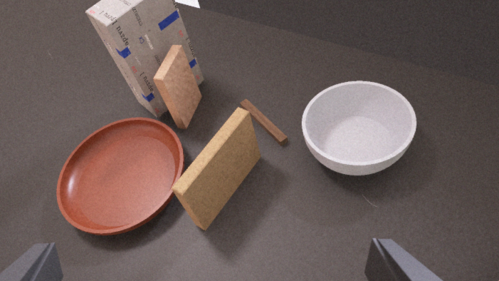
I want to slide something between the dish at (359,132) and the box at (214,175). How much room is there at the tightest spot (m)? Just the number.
0.040
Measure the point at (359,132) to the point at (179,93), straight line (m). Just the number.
0.174
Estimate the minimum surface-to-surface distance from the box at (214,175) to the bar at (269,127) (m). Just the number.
0.022
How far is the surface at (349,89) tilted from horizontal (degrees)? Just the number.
85
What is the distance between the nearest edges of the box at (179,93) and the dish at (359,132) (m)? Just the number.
0.122
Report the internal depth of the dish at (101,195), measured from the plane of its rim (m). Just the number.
0.015
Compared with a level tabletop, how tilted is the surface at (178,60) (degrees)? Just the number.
89
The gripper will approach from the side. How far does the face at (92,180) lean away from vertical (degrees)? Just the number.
90
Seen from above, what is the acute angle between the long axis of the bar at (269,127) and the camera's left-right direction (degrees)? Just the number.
55
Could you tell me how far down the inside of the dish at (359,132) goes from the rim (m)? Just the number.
0.032
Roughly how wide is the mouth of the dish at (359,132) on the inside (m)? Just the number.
0.083
